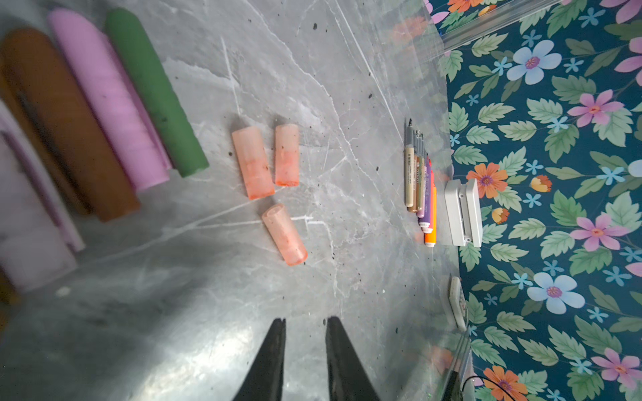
Measured from the camera, the spot at pixel (349, 79) is 0.225 meters away.
Measured from the camera, the spot at pixel (419, 177) is 0.347 meters away.
Measured from the camera, the spot at pixel (538, 108) is 0.526 meters away.
Measured from the camera, the spot at pixel (173, 221) is 0.103 meters away.
Measured from the camera, the spot at pixel (569, 75) is 0.492 meters away.
